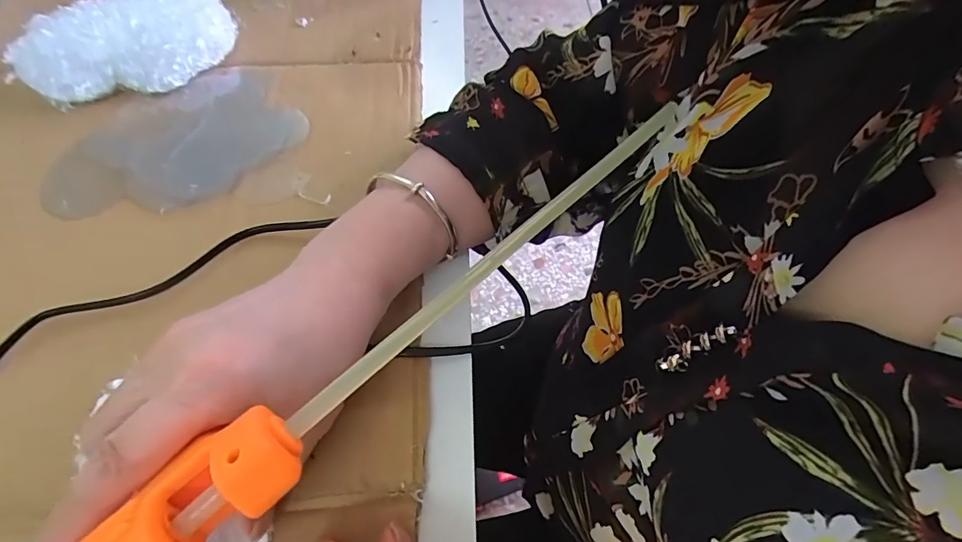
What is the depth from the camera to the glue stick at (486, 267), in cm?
19.5
